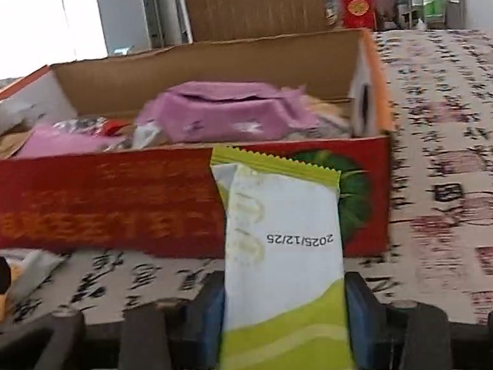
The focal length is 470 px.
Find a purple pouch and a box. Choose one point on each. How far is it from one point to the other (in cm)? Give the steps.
Purple pouch: at (198, 110), depth: about 22.9 cm
Box: at (156, 201), depth: about 23.2 cm
Difference across the image: about 5.0 cm
Depth difference = 23.2 - 22.9 = 0.3 cm
Distance = sqrt(difference across the image^2 + depth difference^2) = sqrt(5.0^2 + 0.3^2) = 5.0 cm
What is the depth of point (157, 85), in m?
0.437
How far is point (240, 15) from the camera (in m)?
1.173
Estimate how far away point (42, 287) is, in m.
0.236
